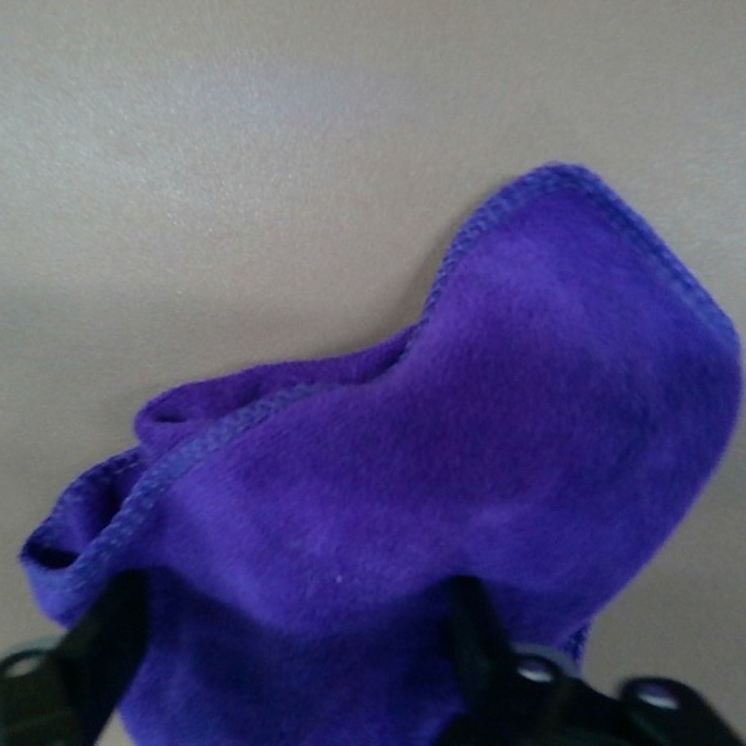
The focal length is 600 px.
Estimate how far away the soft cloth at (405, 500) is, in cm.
14.2
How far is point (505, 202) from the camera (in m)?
0.14
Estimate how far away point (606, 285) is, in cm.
13.8
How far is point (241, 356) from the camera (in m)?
0.16
